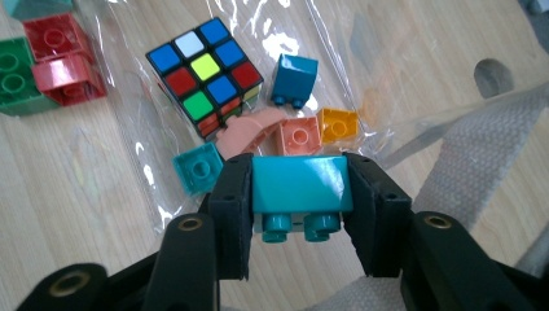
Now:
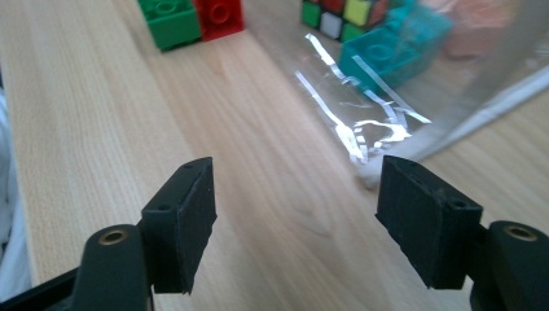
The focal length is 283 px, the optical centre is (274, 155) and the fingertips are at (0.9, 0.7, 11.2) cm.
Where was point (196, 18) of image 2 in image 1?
[47, 100]
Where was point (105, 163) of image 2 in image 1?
out of view
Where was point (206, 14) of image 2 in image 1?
[60, 92]
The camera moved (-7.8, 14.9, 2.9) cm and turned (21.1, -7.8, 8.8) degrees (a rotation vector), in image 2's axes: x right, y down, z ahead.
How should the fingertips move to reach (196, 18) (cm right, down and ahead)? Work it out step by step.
In image 1: (47, 100)
Lens distortion: small
Corrected for the turn = (47, 100) rotated by (-21.1, 7.8, -8.8) degrees = (104, 236)
Parallax in y = 236 - 18 = 218 px
Pixels from centre = 236 - 155 = 81 px
Depth = (focal length * move down - pixels from centre * move ahead) / parallax = (283 * 14.9 - 81 * 2.9) / 218 = (4216.7 - 234.9) / 218 = 3981.8 / 218 = 18.3 cm
Right of the camera = (x - centre x) * depth / focal length = (196 - 274) * 18.3 / 283 = -5.0 cm
Down from the camera = (y - centre y) * depth / focal length = (18 - 155) * 18.3 / 283 = -8.9 cm
From the fingertips = (right, down, depth) - fingertips = (-5.0, -8.9, 18.3) - (0.9, 0.7, 11.2) = (-5.9, -9.6, 7.1) cm
Would closing now pinch that exact spot? no
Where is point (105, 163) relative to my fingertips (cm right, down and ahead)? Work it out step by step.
In image 1: out of view, so can't triangulate
Depth by eye: about 14.8 cm
Right of the camera = (x - centre x) * depth / focal length = (105 - 274) * 14.8 / 283 = -8.8 cm
Down from the camera = (y - centre y) * depth / focal length = (163 - 155) * 14.8 / 283 = 0.4 cm
From the fingertips = (right, down, depth) - fingertips = (-8.8, 0.4, 14.8) - (0.9, 0.7, 11.2) = (-9.7, -0.3, 3.6) cm
Would closing now pinch that exact spot? no
